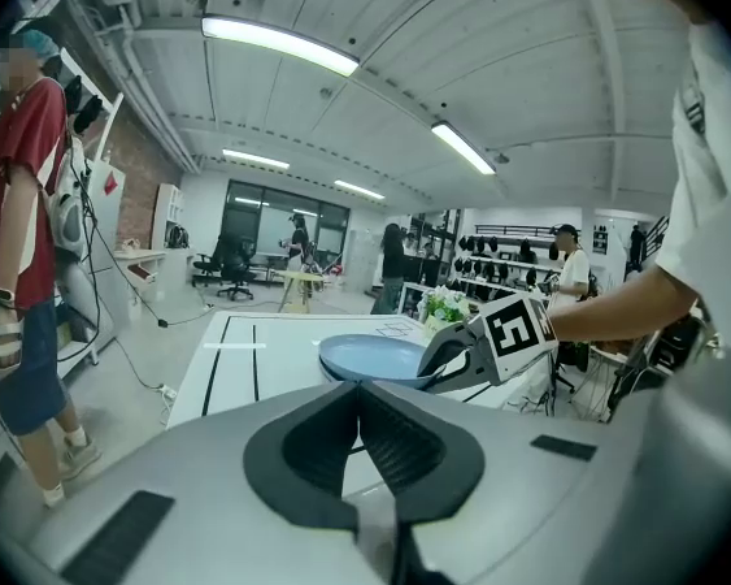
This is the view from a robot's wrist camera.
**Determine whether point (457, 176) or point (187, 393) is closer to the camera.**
point (187, 393)

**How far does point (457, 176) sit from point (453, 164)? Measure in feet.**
roughly 1.4 ft

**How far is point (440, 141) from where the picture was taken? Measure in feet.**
roughly 7.6 ft

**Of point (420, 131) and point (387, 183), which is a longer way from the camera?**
point (387, 183)

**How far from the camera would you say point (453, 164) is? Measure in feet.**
roughly 9.3 ft

